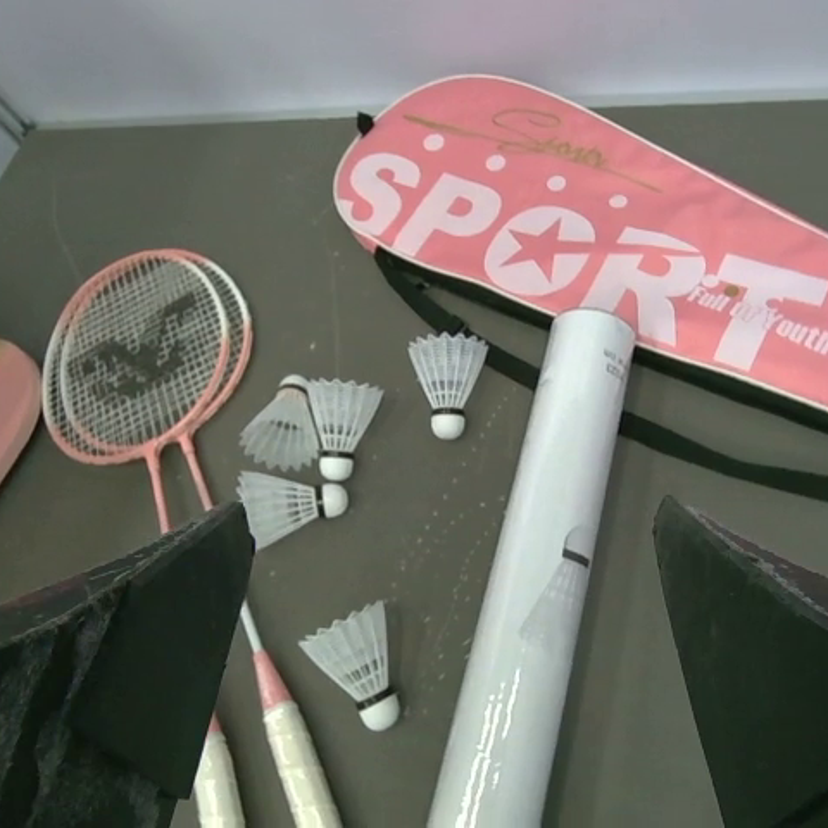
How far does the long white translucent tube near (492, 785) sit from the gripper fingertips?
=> around 11.7 inches
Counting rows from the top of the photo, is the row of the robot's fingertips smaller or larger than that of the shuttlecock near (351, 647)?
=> smaller
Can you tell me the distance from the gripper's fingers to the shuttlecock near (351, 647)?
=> around 13.4 inches
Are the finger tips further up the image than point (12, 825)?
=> yes
